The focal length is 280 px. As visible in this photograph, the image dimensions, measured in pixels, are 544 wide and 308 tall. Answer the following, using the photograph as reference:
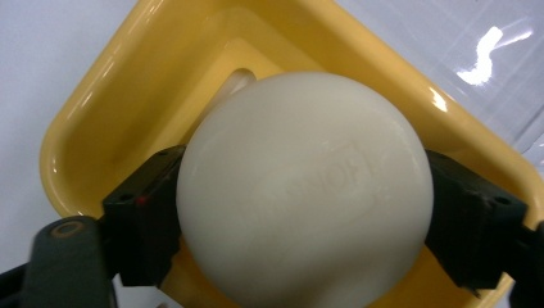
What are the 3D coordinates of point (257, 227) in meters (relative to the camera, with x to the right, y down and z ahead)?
(-0.004, 0.017, 0.065)

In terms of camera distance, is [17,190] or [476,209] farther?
[17,190]

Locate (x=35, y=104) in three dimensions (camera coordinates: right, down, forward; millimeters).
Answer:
(-97, -20, 113)

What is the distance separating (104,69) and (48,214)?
0.271ft

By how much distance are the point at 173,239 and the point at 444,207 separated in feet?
0.240

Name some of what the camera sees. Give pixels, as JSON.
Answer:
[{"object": "yellow dish", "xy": [96, 109]}]

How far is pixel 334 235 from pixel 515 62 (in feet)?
0.351

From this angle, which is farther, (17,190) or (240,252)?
(17,190)

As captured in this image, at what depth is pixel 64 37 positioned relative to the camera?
110 millimetres

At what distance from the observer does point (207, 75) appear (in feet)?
0.352

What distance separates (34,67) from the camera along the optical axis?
11.1cm

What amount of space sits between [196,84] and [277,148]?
0.058m

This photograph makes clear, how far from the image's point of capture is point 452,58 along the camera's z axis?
4.28 inches

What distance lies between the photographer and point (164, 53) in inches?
3.36

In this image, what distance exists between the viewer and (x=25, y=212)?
0.384 feet

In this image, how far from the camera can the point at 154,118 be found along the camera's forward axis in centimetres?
10.4

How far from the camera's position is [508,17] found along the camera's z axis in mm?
107
